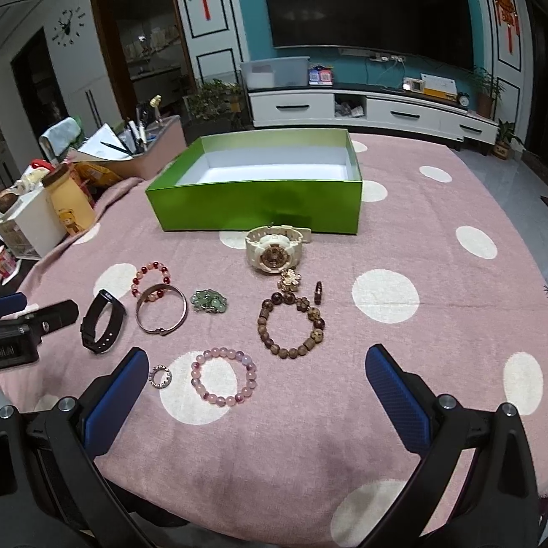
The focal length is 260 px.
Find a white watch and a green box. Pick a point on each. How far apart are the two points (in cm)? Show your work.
White watch: pixel (272, 248), depth ≈ 25.9 cm
Green box: pixel (223, 168), depth ≈ 48.1 cm
Offset across the image ≈ 20.1 cm
Depth offset = 48.1 − 25.9 = 22.2 cm
Distance = √(offset across the image² + depth offset²) = √(20.1² + 22.2²) = 29.9 cm
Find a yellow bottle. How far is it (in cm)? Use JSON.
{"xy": [73, 208], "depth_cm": 38.7}
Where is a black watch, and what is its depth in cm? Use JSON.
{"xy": [103, 297], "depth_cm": 26.7}
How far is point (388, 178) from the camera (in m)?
0.386
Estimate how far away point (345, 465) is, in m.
0.144
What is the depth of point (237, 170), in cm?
46.4
